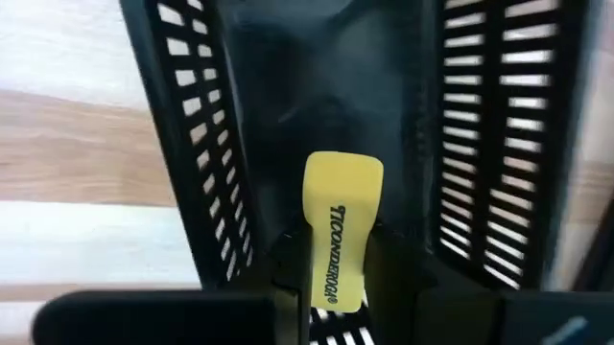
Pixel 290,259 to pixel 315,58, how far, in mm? 81
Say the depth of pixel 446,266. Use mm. 68
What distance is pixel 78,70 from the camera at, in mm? 108
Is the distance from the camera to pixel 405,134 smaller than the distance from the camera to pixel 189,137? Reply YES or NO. NO
